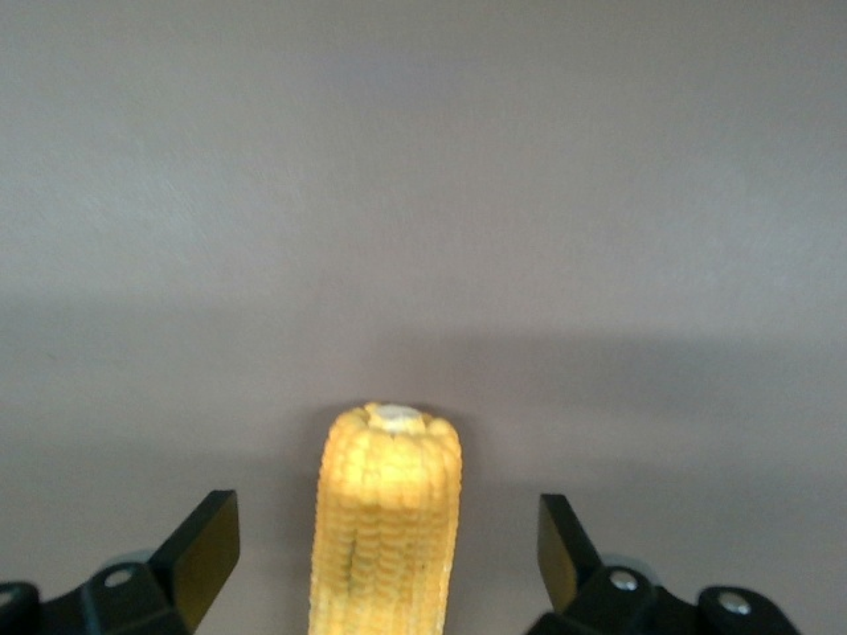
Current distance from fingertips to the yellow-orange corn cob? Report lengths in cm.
0.6 centimetres
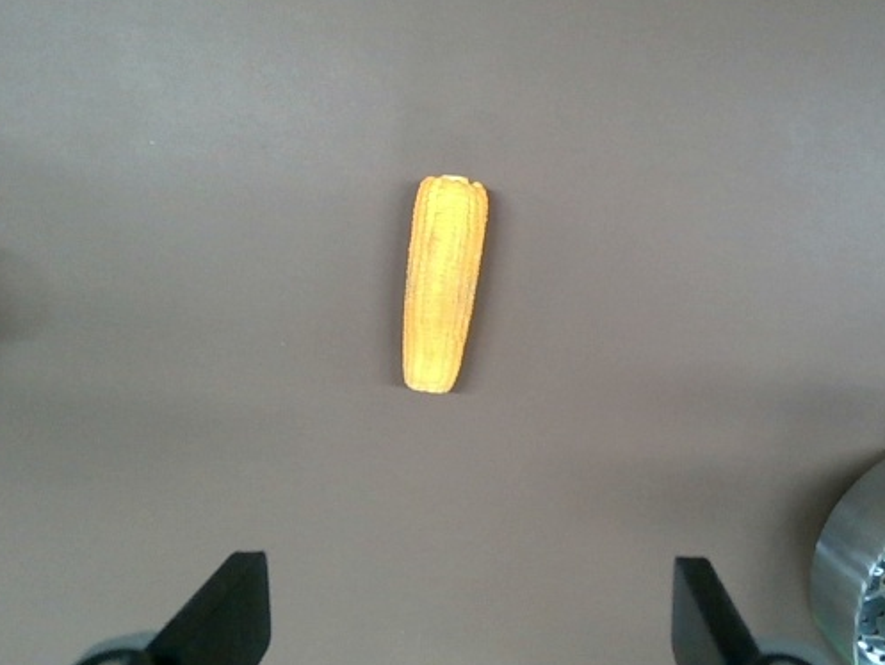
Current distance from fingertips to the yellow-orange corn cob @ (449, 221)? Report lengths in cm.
33.1 centimetres
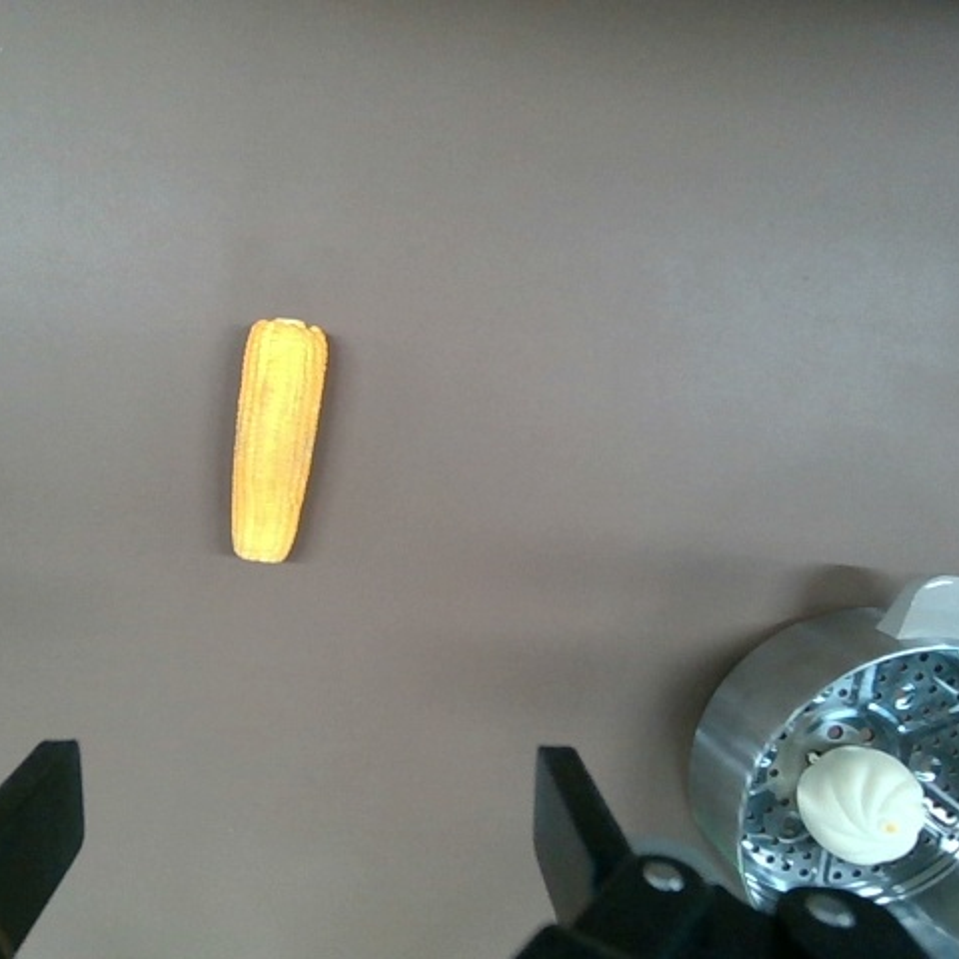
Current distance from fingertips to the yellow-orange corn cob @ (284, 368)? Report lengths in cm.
33.2 centimetres
